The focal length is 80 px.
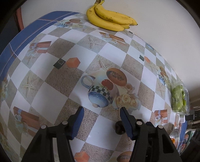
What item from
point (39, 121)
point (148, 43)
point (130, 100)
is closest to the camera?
point (39, 121)

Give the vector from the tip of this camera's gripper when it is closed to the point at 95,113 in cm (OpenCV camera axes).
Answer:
(-1.0, 1.3, 0.6)

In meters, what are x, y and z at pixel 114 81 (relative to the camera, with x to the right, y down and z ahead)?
(0.028, -0.013, 0.165)

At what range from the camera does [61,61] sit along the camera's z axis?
0.483 ft

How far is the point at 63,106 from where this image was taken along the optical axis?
0.412 feet

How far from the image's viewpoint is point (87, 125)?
12.6cm

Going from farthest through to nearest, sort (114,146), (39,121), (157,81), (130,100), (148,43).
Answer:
(148,43), (157,81), (130,100), (114,146), (39,121)

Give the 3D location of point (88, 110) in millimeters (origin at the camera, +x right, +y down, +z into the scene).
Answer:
(-23, 42, 135)

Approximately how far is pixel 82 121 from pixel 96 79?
0.087 m

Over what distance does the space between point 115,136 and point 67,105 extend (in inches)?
4.44

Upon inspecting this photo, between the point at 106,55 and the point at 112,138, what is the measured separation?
191 millimetres

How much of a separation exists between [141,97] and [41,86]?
0.231m

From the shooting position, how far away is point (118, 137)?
13.2 centimetres

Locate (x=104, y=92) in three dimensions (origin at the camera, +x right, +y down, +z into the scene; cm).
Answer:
(0.7, 1.0, 15.2)

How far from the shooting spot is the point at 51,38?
15.9 cm

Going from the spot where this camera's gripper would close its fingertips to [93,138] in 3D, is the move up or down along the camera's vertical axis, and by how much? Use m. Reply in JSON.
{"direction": "down", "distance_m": 0.061}

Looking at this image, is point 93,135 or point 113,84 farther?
point 113,84

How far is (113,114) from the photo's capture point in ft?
0.473

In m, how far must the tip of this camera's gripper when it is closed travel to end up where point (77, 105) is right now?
0.044

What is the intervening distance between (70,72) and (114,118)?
0.421 feet

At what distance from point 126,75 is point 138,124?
0.430ft

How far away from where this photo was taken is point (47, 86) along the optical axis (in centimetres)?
12.6

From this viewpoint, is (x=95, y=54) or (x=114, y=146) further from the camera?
(x=95, y=54)

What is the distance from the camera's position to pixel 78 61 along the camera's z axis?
15.8 centimetres

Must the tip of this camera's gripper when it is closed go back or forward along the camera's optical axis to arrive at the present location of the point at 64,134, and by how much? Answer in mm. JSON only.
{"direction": "back", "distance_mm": 78}

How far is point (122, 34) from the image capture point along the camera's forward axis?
242 mm
